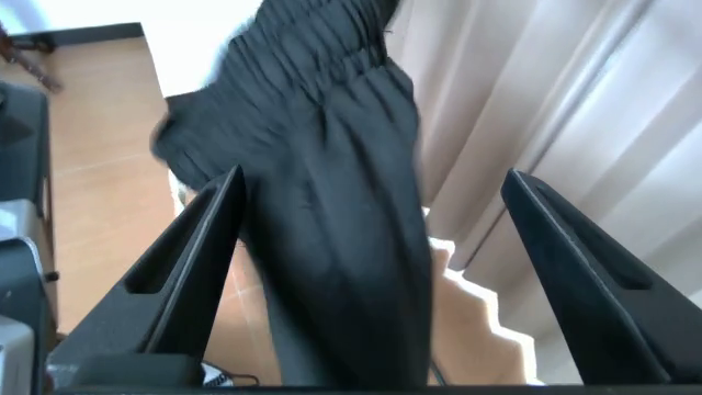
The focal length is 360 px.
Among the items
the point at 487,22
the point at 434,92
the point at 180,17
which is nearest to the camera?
the point at 487,22

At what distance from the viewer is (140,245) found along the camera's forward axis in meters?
1.279

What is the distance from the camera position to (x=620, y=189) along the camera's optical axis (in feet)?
2.451

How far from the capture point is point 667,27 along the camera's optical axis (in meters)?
0.560

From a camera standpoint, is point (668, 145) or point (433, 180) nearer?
point (668, 145)

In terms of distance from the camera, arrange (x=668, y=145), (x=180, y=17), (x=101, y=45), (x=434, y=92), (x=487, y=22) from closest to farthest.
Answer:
(x=668, y=145), (x=487, y=22), (x=434, y=92), (x=180, y=17), (x=101, y=45)

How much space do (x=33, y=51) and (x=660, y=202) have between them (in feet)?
9.061

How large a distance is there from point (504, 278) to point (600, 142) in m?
0.598

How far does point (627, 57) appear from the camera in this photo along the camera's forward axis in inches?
24.67

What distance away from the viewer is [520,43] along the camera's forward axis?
2.629ft

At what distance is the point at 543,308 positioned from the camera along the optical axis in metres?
1.088

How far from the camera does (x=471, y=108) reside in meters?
1.018

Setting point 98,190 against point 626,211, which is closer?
point 626,211

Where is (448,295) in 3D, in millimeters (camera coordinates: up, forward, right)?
(-367, 1328, 377)

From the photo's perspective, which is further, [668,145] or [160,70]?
[160,70]

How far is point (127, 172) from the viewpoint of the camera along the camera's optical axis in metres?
1.480

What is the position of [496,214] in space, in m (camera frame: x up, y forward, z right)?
(-0.050, 1.092, 0.461)

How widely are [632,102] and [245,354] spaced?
119.7 cm

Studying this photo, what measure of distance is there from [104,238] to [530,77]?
146.2cm

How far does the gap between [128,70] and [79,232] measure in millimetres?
1077

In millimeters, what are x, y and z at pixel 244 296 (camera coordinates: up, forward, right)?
(-347, 1243, -368)

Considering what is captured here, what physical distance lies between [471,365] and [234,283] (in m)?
0.864

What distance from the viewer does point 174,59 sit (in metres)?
1.632
